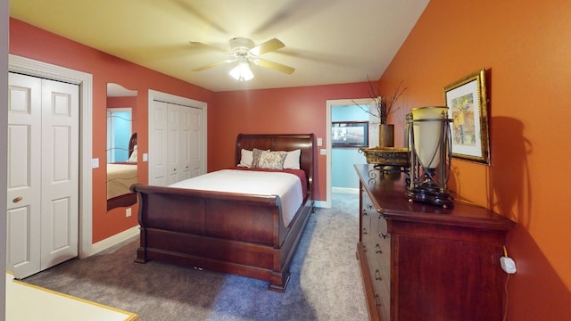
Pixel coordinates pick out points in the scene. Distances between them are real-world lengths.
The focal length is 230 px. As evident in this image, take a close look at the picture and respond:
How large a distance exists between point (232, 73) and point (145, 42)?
1.01 metres

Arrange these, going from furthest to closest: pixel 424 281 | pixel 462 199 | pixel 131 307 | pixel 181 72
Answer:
pixel 181 72 → pixel 131 307 → pixel 462 199 → pixel 424 281

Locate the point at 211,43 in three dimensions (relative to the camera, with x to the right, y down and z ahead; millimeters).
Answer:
(-851, -1341, 2604)

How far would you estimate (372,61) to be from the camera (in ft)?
10.2

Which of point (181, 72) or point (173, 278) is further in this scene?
point (181, 72)

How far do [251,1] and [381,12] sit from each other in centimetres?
111

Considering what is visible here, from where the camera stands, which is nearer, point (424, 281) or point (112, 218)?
point (424, 281)

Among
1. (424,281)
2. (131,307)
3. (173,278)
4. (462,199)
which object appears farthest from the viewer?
(173,278)

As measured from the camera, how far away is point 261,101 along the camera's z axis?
4.75m

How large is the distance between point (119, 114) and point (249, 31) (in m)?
2.11

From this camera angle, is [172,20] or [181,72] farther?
[181,72]

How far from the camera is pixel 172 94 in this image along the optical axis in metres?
3.90

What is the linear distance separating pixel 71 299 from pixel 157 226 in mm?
1743

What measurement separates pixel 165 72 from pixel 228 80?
40.2 inches

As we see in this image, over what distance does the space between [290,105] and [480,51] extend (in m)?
3.61

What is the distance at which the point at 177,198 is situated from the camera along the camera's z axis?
2.31 metres

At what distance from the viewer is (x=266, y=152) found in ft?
14.2

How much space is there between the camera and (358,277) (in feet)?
7.30

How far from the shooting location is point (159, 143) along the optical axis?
369cm

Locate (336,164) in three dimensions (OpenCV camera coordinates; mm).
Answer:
(1327, 104, 5891)

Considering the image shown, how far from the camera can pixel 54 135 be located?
2355 millimetres

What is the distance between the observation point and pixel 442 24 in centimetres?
155

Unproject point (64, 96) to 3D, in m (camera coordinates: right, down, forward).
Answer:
(-2.35, -0.68, 2.43)
